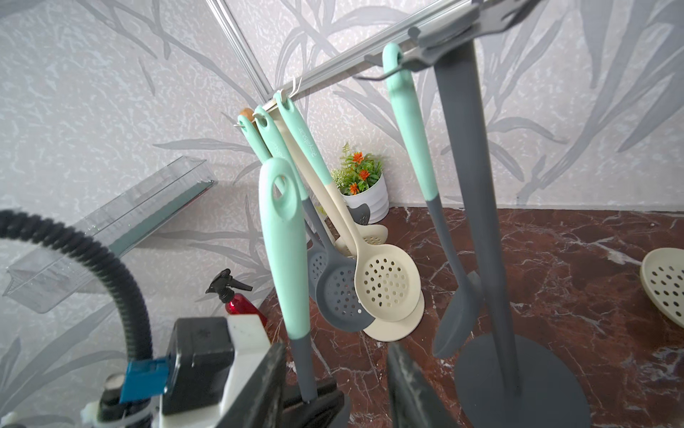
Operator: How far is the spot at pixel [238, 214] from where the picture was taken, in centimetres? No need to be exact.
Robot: 71
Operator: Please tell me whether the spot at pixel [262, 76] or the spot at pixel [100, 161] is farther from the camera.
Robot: spot at pixel [262, 76]
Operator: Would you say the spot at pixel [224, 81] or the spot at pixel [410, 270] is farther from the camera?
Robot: spot at pixel [224, 81]
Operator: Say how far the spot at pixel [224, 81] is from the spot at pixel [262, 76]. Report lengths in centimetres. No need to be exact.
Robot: 11
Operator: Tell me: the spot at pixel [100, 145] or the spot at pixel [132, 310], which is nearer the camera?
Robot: spot at pixel [132, 310]
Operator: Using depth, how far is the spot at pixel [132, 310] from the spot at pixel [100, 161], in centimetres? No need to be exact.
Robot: 57
